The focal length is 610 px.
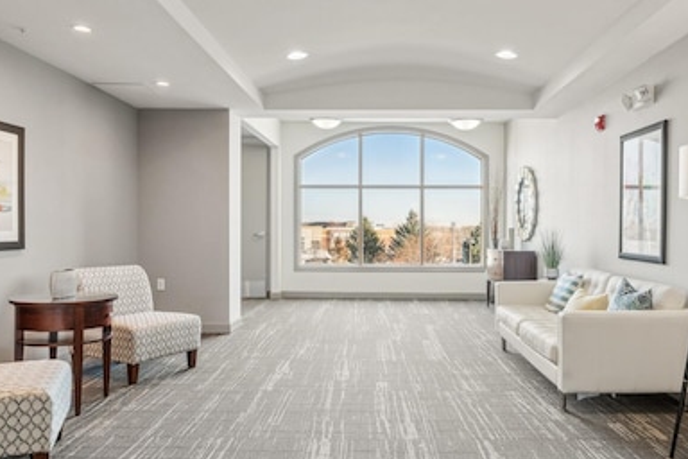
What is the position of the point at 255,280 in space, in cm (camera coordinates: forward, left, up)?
(988, 141, -83)

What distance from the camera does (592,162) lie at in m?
5.86

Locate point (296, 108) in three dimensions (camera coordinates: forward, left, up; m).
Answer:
(6.49, 0.49, 1.28)

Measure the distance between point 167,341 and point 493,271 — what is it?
4.81m

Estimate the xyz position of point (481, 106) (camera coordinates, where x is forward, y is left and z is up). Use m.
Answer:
(6.28, -1.44, 1.28)

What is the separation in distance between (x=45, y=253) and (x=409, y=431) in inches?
129

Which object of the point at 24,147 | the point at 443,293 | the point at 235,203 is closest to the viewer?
the point at 24,147

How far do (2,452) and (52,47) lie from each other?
2979 millimetres

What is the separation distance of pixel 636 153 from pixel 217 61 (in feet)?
11.3

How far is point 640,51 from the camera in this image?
431 cm

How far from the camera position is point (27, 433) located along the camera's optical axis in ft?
9.37

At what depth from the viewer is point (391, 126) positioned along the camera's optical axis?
9740mm

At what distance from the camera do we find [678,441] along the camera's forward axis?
3341 mm

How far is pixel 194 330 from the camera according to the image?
5106 mm

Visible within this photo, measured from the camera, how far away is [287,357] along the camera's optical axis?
5558 millimetres

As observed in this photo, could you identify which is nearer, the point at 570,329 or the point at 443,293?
the point at 570,329

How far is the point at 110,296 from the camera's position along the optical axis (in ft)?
14.3

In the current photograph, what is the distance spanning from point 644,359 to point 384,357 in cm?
238

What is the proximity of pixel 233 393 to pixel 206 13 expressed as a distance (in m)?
2.68

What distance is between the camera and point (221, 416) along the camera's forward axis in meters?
3.87

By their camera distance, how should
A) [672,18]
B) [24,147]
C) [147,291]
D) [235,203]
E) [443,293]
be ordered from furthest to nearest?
[443,293]
[235,203]
[147,291]
[24,147]
[672,18]

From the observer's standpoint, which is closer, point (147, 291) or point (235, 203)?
point (147, 291)
